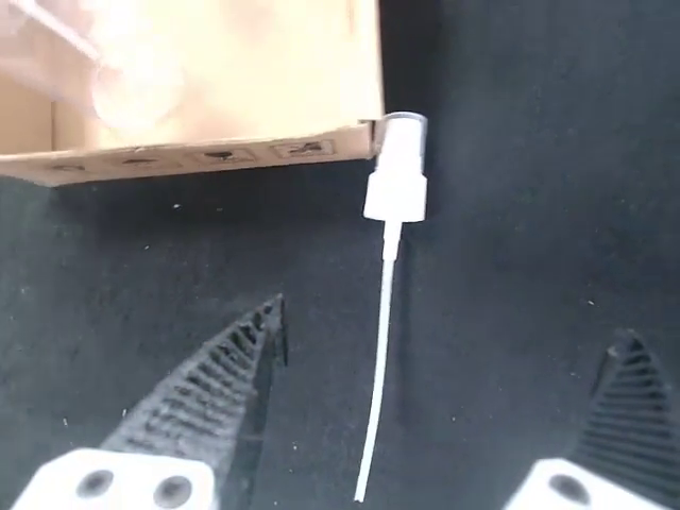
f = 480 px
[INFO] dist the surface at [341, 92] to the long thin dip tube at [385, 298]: 9 cm.
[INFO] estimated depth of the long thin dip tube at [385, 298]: 20 cm.
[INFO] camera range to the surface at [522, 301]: 20 cm.
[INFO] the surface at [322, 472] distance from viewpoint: 20 cm.
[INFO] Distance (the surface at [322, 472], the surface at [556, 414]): 10 cm.
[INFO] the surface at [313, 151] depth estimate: 19 cm.
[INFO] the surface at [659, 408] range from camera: 9 cm.
